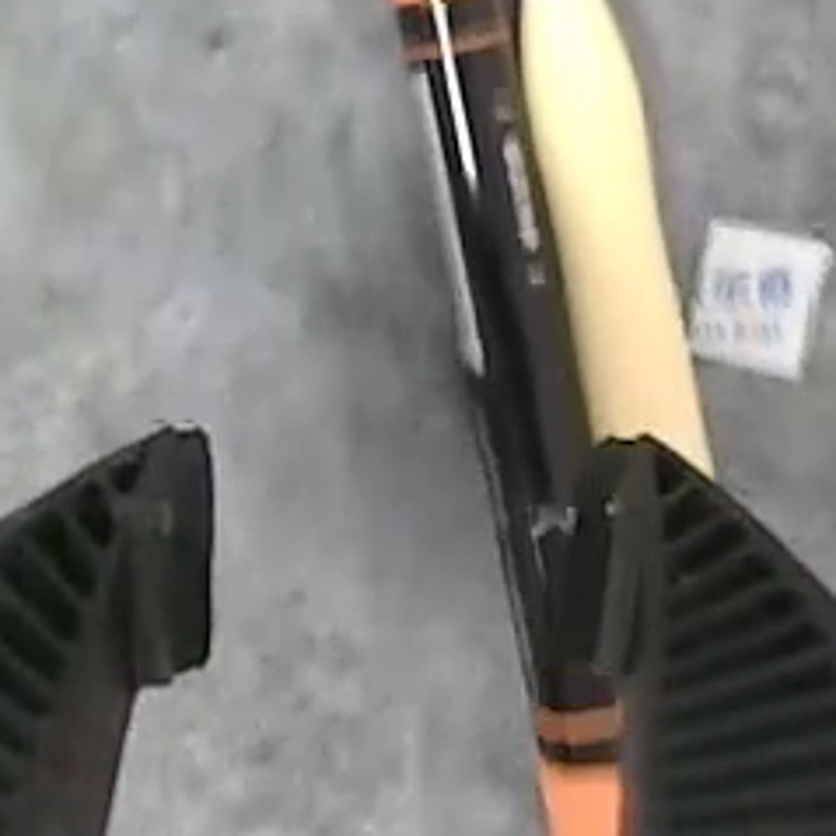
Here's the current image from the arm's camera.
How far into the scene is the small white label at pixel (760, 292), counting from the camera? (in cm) In this image, the depth of the small white label at pixel (760, 292) is roughly 15.9 cm.
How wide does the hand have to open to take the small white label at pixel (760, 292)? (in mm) The width across the small white label at pixel (760, 292) works out to 13 mm.
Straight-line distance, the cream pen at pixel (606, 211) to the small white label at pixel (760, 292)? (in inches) Measured in 3D, the distance from the cream pen at pixel (606, 211) to the small white label at pixel (760, 292) is 0.9 in.
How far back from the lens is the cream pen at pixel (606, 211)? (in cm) From where the picture was taken, the cream pen at pixel (606, 211) is about 14.7 cm away.
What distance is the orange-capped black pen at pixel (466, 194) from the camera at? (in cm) The distance between the lens and the orange-capped black pen at pixel (466, 194) is 14.7 cm.
